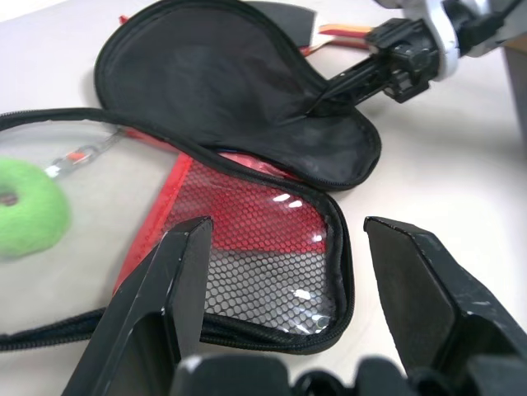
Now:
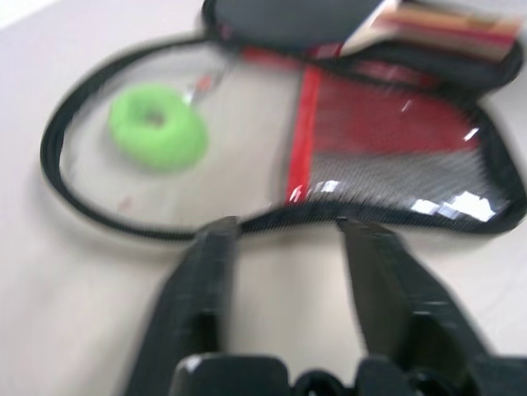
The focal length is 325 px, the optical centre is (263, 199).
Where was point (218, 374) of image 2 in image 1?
on the gripper
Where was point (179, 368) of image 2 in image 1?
on the gripper
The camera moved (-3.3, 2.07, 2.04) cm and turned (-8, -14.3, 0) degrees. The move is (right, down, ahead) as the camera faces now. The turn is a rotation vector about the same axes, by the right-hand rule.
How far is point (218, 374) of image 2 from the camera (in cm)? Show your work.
Match in image 1: it moves with the camera, so can't triangulate
Depth ≈ 5.5 cm
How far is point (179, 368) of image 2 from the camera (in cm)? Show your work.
Match in image 1: it moves with the camera, so can't triangulate
Depth ≈ 5.9 cm
